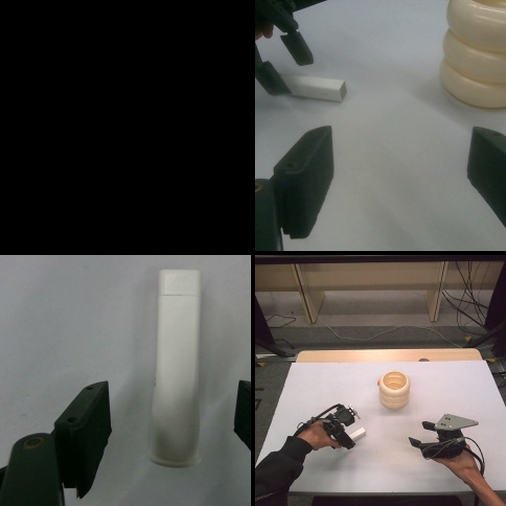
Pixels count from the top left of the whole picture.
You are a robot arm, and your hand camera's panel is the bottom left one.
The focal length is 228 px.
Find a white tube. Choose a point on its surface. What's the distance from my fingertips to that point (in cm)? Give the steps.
Where the fingertips would meet: pixel (174, 395), depth: about 11.4 cm
White tube: pixel (177, 367), depth: about 11.3 cm
Ahead = object depth - fingertip depth = 11.3 - 11.4 = -0.1 cm
Right of the fingertips: about 0.1 cm
Down from the fingertips: about -1.4 cm
Total distance = sqrt(ahead^2 + right^2 + down^2) = sqrt((-0.1)^2 + 0.1^2 + (-1.4)^2) = 1.4 cm
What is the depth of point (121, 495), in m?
0.140
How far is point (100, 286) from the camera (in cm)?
13.1
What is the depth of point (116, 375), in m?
0.135
